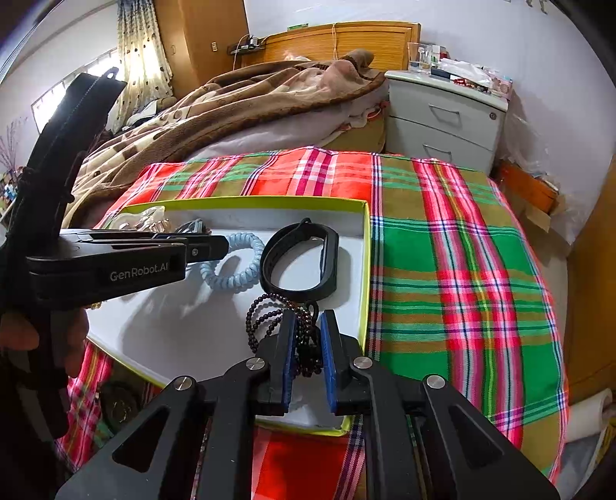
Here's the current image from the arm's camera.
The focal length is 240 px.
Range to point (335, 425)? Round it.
0.10 m.
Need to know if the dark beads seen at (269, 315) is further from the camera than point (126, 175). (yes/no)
no
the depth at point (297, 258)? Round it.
Roughly 0.18 m from the viewpoint.
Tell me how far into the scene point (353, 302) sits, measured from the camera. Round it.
Close to 0.15 m.
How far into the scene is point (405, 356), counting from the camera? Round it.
It's roughly 0.12 m from the lens.
